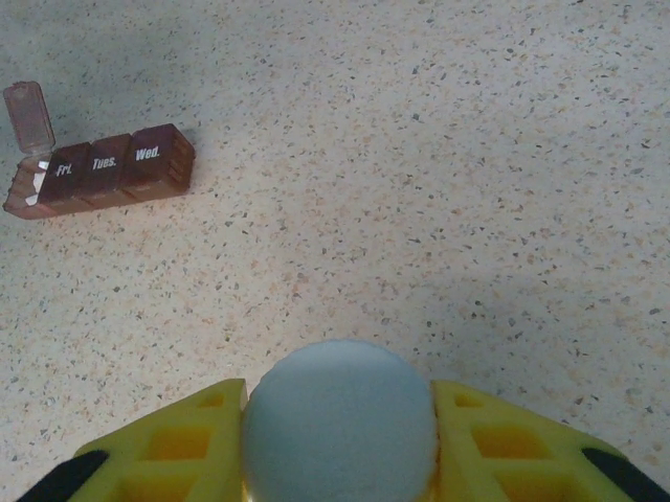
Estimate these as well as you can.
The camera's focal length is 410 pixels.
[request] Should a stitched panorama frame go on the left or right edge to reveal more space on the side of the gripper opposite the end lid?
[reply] Right
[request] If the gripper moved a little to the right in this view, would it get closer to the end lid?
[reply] No
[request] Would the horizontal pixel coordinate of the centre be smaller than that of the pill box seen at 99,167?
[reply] No
